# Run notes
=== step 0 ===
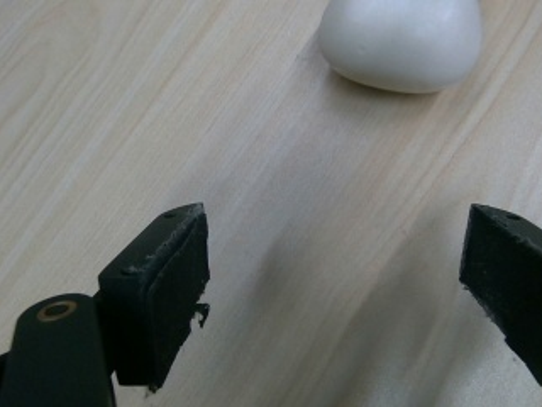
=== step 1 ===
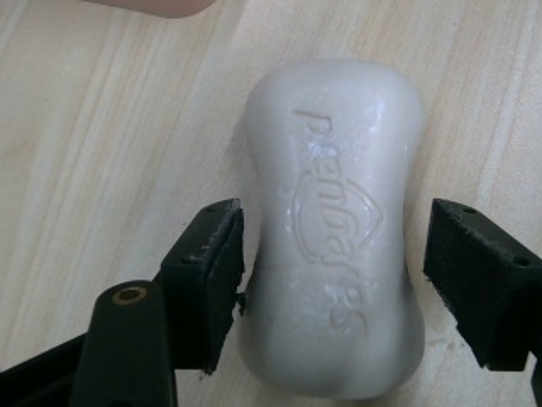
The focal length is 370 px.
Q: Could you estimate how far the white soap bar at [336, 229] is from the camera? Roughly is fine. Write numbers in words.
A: nine centimetres
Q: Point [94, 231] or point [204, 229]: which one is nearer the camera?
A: point [204, 229]
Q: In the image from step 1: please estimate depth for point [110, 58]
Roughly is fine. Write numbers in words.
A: fourteen centimetres
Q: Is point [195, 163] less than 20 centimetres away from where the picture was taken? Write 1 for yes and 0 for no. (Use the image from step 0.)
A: 1
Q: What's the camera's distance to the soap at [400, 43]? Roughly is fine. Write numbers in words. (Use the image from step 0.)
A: ten centimetres
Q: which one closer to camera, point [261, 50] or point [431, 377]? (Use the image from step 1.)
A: point [431, 377]
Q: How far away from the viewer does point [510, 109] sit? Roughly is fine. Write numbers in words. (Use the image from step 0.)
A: twelve centimetres
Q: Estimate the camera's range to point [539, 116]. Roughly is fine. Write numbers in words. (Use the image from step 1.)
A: eleven centimetres
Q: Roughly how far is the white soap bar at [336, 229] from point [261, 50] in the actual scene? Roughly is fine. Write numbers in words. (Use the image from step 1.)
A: eight centimetres
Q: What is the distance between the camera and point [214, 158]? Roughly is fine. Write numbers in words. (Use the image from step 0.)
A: fourteen centimetres
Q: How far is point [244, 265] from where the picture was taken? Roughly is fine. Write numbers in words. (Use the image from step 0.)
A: thirteen centimetres
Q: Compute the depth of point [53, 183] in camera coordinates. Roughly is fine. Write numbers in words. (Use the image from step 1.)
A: fourteen centimetres
